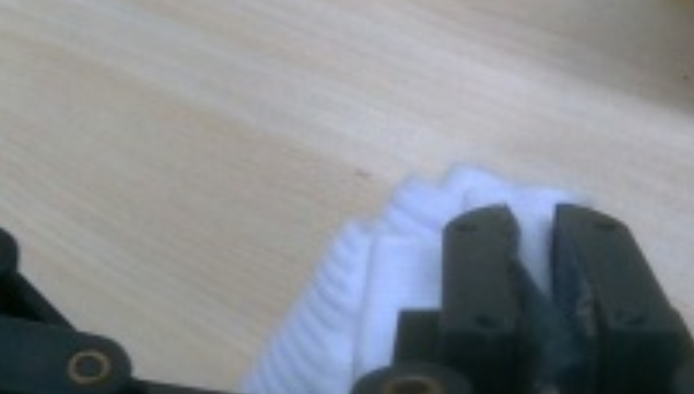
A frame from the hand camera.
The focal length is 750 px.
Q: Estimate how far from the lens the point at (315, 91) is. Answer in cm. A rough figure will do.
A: About 20 cm
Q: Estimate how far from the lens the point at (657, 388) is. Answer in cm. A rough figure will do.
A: About 7 cm
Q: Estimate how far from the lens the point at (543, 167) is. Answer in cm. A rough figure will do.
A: About 16 cm
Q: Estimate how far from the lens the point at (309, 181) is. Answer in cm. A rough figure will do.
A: About 19 cm
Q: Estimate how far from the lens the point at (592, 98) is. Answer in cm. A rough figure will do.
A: About 16 cm
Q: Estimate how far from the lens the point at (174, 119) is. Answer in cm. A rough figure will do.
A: About 22 cm
